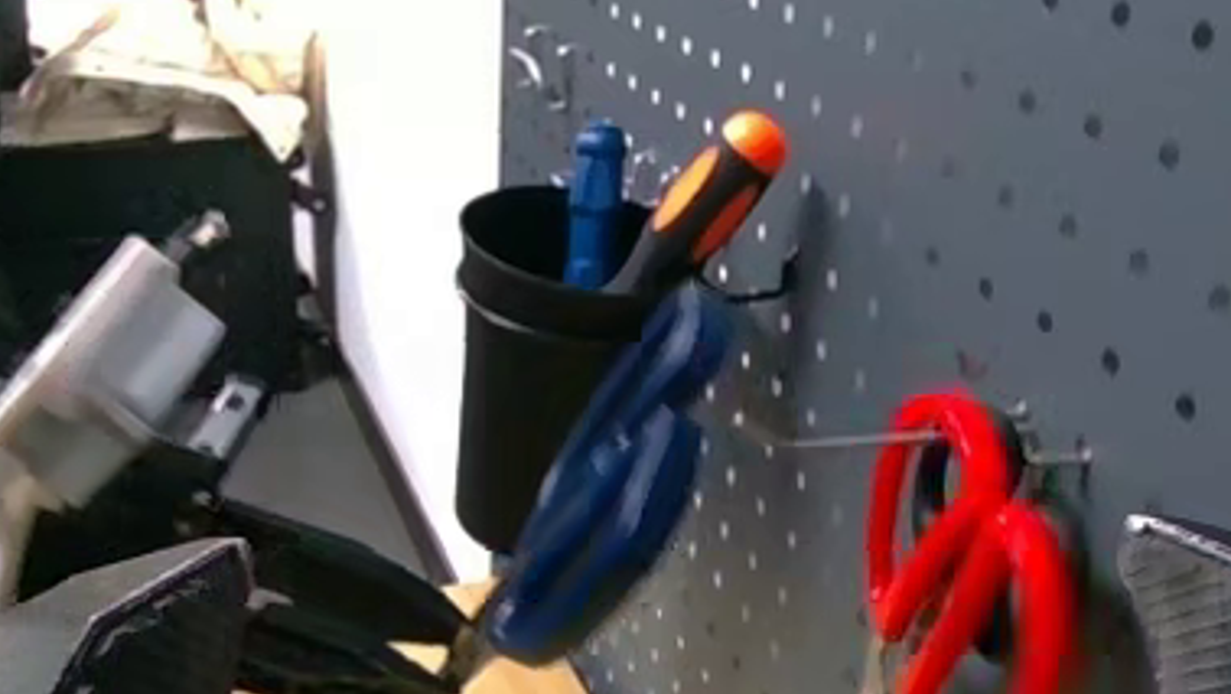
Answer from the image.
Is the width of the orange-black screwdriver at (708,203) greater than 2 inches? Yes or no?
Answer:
no
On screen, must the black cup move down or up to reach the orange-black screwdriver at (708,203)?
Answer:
up
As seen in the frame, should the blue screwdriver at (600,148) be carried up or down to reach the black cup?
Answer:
down
